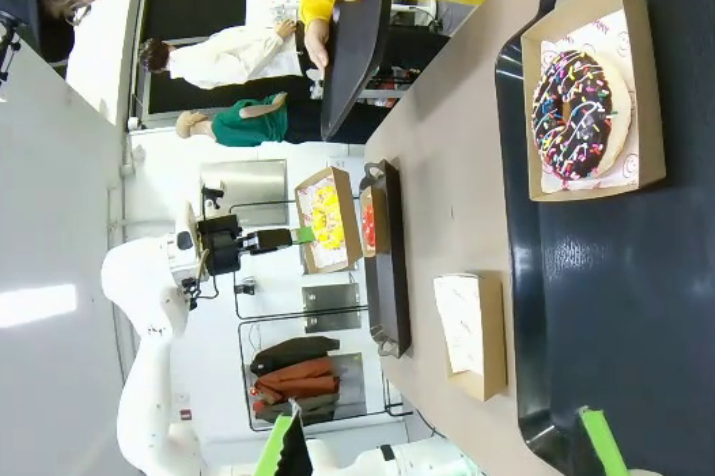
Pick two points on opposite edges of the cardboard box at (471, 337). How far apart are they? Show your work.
Actual size ≈ 15.5 cm
Edge pixels: (466, 273), (476, 399)
Apparent size = √((476 - 466)² + (399 - 273)²) = 126 px
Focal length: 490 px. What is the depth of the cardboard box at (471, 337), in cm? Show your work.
Distance from the camera = focal length × actual size / apparent size = 490 × 15.5 / 126 = 60.3 cm
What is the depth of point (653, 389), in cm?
31.8
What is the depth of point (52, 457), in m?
2.157
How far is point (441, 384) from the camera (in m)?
0.785
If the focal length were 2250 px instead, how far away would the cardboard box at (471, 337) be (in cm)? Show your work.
Distance from the camera = focal length × actual size / apparent size = 2250 × 15.5 / 126 = 276.8 cm
